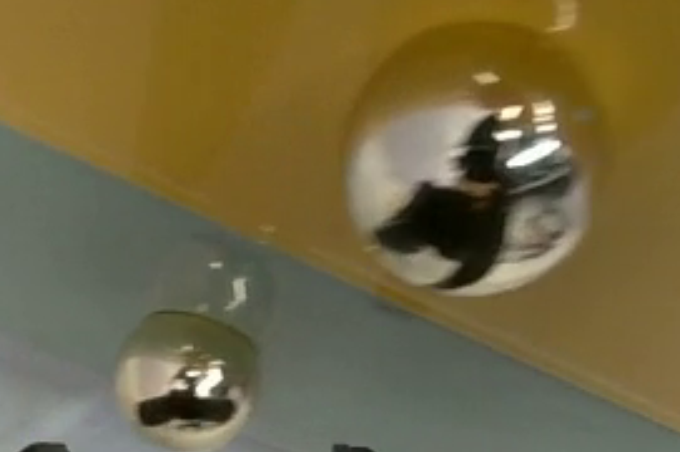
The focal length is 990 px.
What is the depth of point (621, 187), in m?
0.09
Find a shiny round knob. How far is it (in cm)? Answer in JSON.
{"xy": [478, 126], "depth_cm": 7.8}
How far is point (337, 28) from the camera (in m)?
0.08
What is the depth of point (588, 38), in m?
0.08
